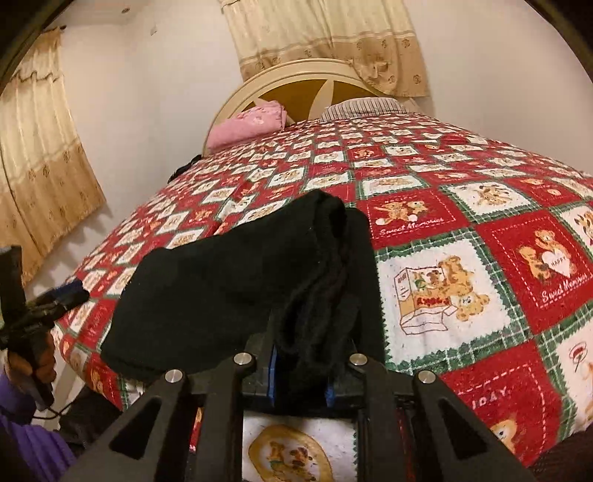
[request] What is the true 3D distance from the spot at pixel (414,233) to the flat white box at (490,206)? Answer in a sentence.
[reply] This photo doesn't show any flat white box.
